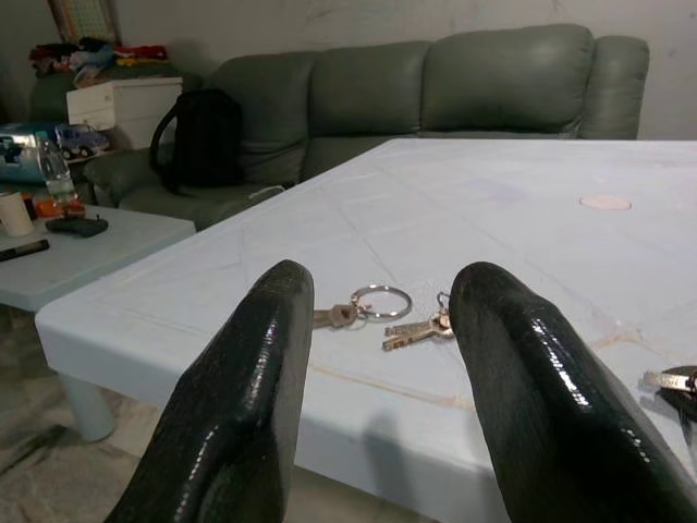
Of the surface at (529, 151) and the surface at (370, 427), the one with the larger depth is the surface at (529, 151).
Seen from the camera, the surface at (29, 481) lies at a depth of 1.08 m.
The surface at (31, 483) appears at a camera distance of 1.07 m.
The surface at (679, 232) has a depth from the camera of 0.39 m.
